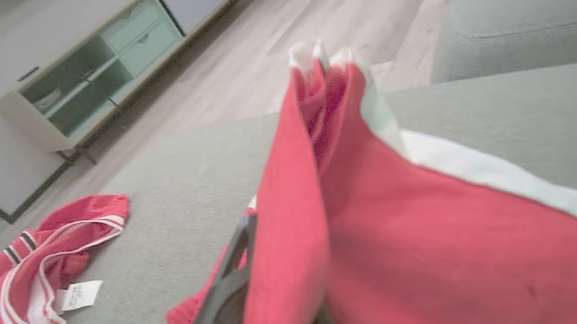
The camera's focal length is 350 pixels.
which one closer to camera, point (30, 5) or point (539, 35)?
Point (539, 35).
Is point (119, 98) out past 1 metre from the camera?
Yes.
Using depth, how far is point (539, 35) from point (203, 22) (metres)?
2.32 metres.
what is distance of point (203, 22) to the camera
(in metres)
2.38 metres.
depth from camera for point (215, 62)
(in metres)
2.09 metres.
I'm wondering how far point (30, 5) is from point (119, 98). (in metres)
0.69 metres.
